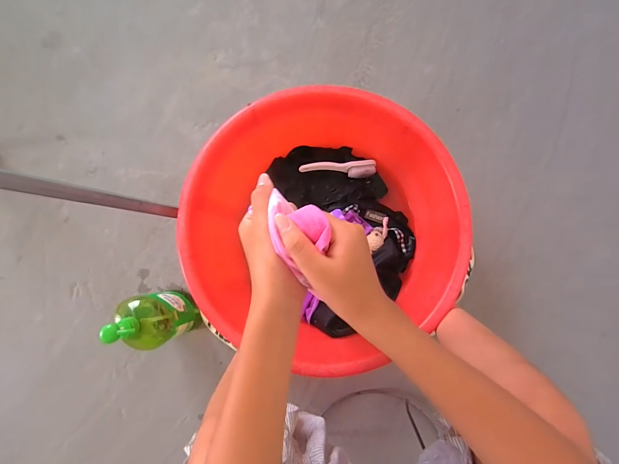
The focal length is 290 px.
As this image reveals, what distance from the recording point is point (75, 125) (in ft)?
2.75

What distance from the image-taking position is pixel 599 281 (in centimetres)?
75.0

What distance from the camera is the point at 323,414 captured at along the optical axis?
71.2 centimetres

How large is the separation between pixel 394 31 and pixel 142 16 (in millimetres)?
746

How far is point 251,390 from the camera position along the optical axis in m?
0.23

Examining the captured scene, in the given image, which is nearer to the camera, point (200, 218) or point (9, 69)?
point (200, 218)

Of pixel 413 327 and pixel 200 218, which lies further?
pixel 200 218

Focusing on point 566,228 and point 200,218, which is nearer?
point 200,218

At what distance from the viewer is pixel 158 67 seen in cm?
84.1

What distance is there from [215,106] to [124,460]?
3.105 ft

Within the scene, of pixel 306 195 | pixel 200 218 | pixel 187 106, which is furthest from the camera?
pixel 187 106

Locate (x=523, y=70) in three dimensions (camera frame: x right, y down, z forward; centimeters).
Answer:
(60.7, -45.9, 83.3)

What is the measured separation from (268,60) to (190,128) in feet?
0.97

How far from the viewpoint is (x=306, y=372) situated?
1.792ft

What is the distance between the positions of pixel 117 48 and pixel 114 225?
533mm

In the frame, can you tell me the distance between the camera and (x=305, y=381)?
715 mm

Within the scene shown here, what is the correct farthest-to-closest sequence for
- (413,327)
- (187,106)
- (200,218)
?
(187,106) > (200,218) > (413,327)

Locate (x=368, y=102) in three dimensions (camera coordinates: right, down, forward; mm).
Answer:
(125, -274, 621)

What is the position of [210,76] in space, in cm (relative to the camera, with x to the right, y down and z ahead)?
(-28.2, -44.5, 83.8)

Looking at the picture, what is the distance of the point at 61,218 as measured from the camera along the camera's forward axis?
0.80 meters

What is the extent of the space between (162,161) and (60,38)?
1.711 ft

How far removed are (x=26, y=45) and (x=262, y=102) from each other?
2.714 feet

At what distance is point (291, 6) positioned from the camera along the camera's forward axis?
2.807ft
